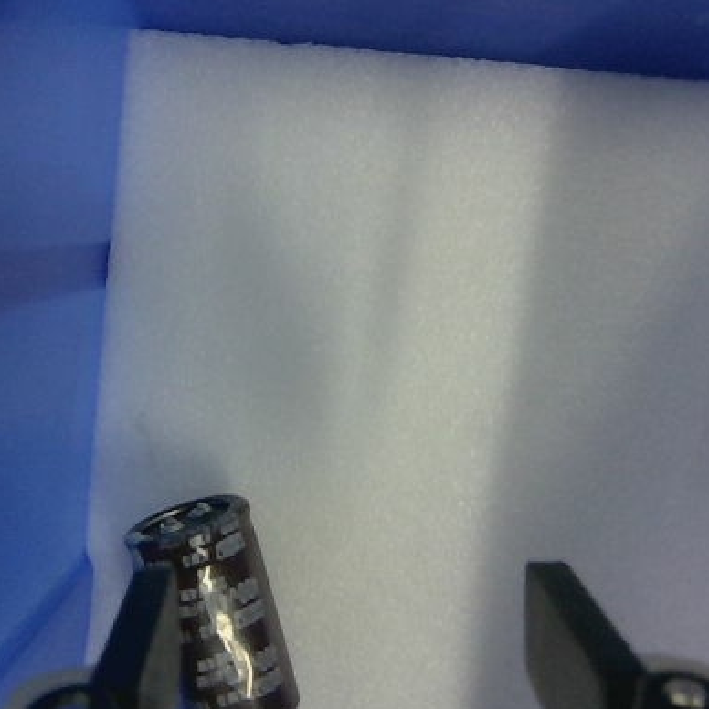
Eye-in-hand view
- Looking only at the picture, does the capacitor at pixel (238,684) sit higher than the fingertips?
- No
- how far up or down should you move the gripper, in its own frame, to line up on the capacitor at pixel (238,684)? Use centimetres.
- Down by 3.9 centimetres
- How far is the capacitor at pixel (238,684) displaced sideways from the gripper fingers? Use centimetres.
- Left by 2.4 centimetres
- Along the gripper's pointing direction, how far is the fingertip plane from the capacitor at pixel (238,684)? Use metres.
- ~0.041 metres
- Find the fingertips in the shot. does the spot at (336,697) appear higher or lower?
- Lower
